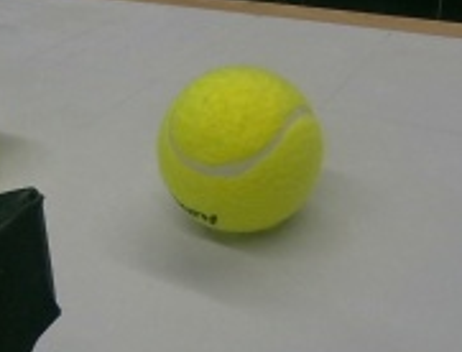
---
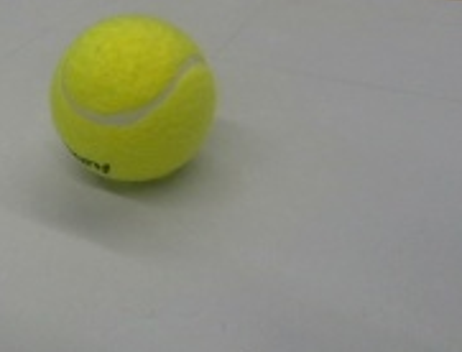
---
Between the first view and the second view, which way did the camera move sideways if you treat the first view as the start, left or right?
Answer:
Right.
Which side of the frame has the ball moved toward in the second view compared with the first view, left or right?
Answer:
Left.
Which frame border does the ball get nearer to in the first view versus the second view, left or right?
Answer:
Right.
